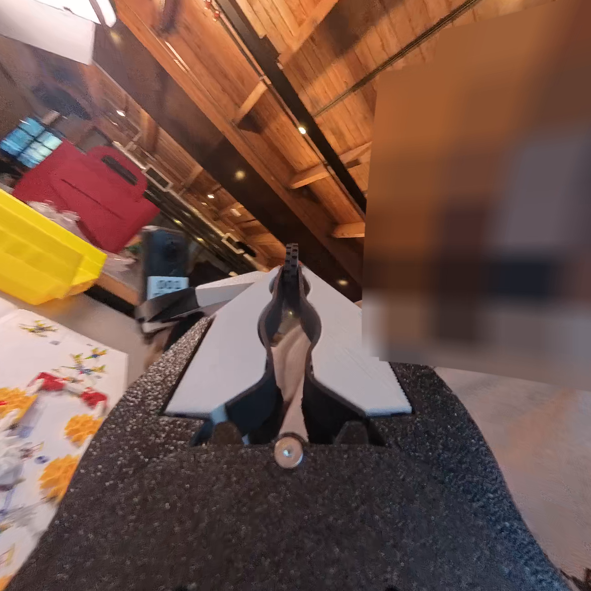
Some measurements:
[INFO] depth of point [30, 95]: 438 centimeters.
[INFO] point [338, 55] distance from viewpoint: 242 centimeters.
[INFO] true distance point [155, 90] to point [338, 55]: 260 centimeters.
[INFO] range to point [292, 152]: 391 centimeters.
